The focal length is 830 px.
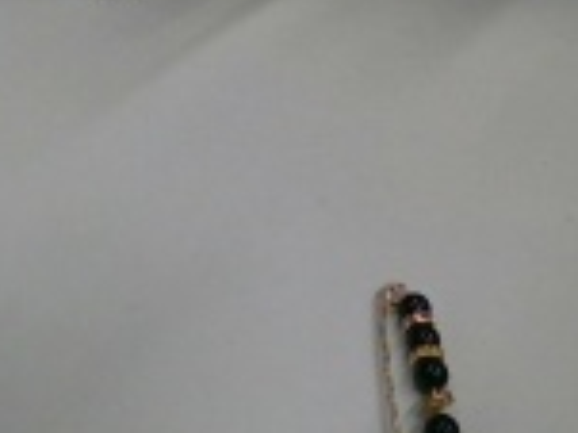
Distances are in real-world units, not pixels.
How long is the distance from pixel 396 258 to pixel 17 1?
0.450ft

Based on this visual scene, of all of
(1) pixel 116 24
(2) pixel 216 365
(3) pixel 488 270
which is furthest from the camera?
(1) pixel 116 24

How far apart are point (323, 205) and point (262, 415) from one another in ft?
0.21

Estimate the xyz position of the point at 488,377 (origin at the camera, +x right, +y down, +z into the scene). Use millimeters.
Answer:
(45, 36, 188)

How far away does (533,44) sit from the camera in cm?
28.8

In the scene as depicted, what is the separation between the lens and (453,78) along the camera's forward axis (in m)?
0.27

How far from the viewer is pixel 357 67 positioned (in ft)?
0.85

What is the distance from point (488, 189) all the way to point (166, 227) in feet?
0.30

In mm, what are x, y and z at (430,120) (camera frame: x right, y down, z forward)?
(42, -29, 248)

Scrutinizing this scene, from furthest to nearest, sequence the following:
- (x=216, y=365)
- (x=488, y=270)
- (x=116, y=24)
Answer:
(x=116, y=24)
(x=488, y=270)
(x=216, y=365)

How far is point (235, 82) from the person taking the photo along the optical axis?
24.2 cm

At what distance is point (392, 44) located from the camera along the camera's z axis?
0.27 metres

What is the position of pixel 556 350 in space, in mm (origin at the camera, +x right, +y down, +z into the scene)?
(64, 32, 198)

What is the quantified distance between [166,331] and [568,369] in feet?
0.31

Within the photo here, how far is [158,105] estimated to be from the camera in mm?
229

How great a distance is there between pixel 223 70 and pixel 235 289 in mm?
80

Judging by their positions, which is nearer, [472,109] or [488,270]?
[488,270]

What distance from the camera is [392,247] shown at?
0.21m

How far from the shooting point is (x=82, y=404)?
164mm

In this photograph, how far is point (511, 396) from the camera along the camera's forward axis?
0.19 meters

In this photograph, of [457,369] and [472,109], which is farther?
[472,109]

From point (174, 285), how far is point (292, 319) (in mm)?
28
